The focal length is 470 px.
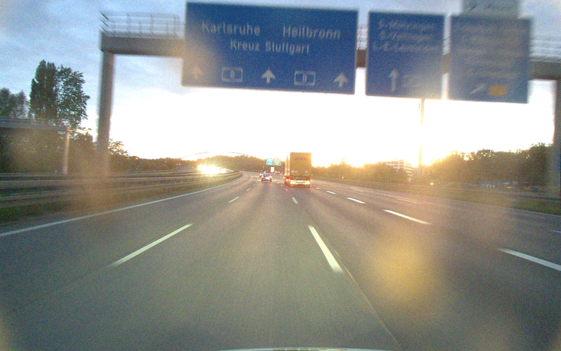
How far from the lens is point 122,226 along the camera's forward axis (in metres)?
13.7

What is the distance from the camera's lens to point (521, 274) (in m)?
7.46

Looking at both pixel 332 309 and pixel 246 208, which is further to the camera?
pixel 246 208

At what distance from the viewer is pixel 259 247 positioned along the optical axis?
33.2ft

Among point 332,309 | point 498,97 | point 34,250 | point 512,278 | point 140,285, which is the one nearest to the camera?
point 332,309

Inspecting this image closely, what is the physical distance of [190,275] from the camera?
7.19 m

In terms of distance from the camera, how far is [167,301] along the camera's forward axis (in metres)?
5.73

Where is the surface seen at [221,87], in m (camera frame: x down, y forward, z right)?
(-4.18, 24.41, -3.31)

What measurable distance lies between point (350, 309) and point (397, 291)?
115cm

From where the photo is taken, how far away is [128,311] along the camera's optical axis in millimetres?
5346

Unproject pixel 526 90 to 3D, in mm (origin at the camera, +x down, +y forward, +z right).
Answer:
(-4000, 24147, 12382)

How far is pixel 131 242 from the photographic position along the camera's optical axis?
10.5 metres

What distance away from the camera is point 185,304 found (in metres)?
5.65

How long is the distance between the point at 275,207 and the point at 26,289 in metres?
16.5

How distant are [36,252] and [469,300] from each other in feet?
25.5

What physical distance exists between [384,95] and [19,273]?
20.1 meters

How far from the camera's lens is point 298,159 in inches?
2140

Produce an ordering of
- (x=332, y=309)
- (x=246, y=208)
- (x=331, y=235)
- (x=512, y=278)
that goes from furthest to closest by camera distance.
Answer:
(x=246, y=208) > (x=331, y=235) > (x=512, y=278) > (x=332, y=309)

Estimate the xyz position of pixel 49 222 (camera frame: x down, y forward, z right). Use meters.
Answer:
(1.47, 14.73, -7.36)

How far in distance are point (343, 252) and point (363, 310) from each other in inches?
156

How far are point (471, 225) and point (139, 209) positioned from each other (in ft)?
43.2

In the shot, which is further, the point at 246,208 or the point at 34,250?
the point at 246,208

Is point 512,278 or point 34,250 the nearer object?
point 512,278
